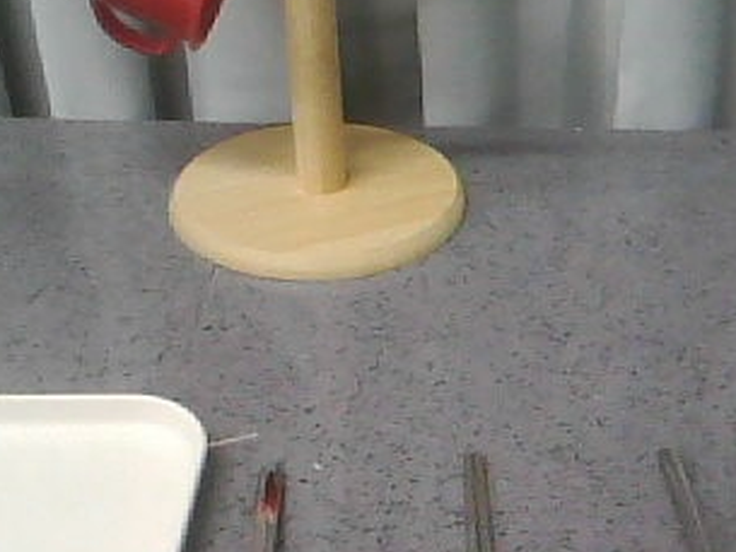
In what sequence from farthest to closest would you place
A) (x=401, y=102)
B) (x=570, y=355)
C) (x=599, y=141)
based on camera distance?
(x=401, y=102)
(x=599, y=141)
(x=570, y=355)

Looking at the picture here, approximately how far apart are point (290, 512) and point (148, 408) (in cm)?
7.5

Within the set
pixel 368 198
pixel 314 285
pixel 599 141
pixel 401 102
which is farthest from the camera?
pixel 401 102

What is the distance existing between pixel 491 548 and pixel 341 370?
124 millimetres

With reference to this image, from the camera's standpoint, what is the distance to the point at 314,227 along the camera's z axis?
0.587 m

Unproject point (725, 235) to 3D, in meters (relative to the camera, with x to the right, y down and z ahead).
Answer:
(0.182, -0.022, 0.592)

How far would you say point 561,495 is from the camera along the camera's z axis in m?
0.438

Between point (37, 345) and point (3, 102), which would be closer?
point (37, 345)

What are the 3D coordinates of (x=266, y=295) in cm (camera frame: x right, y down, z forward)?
(-4.6, 0.9, 55.9)

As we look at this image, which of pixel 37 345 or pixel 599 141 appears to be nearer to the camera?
pixel 37 345

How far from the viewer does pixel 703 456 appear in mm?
452

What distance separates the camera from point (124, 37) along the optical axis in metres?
0.598

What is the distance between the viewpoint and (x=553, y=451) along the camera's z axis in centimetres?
45.8

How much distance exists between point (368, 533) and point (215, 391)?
0.106 meters

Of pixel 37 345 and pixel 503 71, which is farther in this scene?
pixel 503 71

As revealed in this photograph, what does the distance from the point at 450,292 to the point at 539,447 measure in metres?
0.116

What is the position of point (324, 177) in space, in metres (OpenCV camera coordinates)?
(-0.021, -0.050, 0.613)

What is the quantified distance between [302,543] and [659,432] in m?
0.149

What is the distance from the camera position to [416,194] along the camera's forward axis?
61.2 centimetres

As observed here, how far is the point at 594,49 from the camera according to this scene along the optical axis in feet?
2.273

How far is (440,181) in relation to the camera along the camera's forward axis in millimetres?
621

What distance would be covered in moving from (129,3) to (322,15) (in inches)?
3.34

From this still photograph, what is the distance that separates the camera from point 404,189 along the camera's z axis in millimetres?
617
